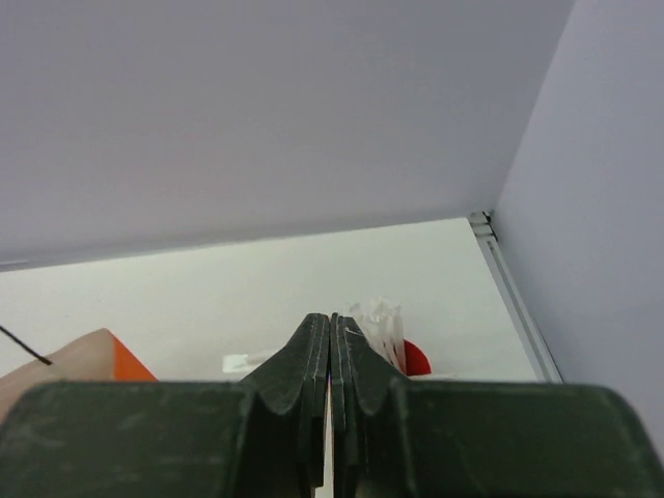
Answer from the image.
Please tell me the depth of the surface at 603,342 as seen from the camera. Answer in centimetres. About 56.0 cm
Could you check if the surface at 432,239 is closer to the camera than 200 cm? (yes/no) Yes
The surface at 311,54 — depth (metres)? About 0.567 m
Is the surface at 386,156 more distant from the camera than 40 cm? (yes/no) Yes
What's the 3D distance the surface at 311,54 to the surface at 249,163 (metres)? About 0.217 m
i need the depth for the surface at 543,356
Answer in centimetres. About 67.2 cm
